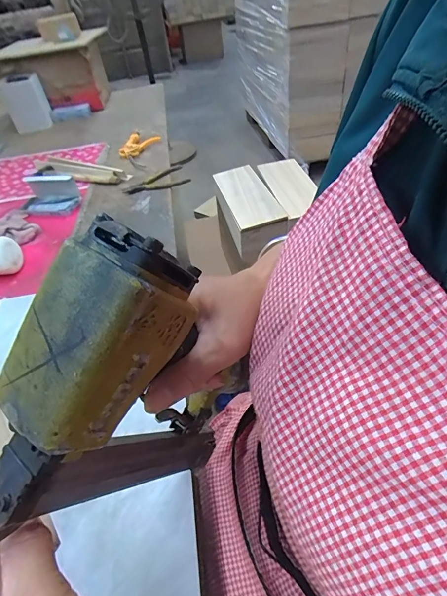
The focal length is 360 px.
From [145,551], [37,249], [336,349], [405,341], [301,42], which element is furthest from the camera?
[301,42]

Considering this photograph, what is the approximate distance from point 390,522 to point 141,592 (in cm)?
25.6

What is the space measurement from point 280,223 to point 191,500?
0.557m

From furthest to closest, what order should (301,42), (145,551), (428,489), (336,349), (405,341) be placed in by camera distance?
(301,42) > (145,551) > (336,349) > (405,341) > (428,489)

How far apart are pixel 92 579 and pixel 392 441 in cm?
30.4

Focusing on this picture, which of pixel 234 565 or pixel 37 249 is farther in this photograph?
pixel 37 249

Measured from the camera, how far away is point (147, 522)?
1.064ft

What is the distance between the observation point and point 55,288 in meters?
0.163

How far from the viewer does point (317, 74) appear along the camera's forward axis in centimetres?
177.4

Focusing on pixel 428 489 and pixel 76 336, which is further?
pixel 76 336

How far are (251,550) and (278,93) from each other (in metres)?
2.166

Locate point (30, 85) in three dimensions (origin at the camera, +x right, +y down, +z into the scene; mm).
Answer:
(-638, -703, 1190)

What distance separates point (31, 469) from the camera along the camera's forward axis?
0.564ft

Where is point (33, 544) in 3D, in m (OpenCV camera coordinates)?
(-0.095, 0.123, 0.180)

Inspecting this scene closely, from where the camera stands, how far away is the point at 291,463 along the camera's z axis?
0.169 meters

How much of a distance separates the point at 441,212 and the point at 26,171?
112.5 centimetres

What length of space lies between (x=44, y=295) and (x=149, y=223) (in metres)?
0.582

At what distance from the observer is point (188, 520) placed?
0.325m

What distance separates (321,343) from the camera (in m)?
0.169

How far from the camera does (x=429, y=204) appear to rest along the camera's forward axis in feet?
0.499

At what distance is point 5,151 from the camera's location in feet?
3.868

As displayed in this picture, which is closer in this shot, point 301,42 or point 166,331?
point 166,331

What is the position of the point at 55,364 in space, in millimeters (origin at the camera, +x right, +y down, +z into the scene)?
(-72, 28, 154)
